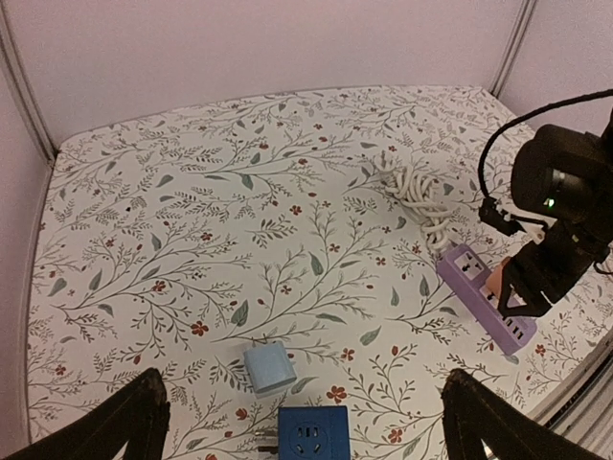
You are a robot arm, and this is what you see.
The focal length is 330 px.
Q1. Tell me the name of whichever is closer to the gripper's fingertips, the dark blue socket cube at <313, 433> or the purple power strip at <461, 267>.
A1. the dark blue socket cube

Q2. Does the distance from the fingertips to the light blue cube adapter at <266, 361>, in a straight line, come to more than 100mm? Yes or no?
A2. yes

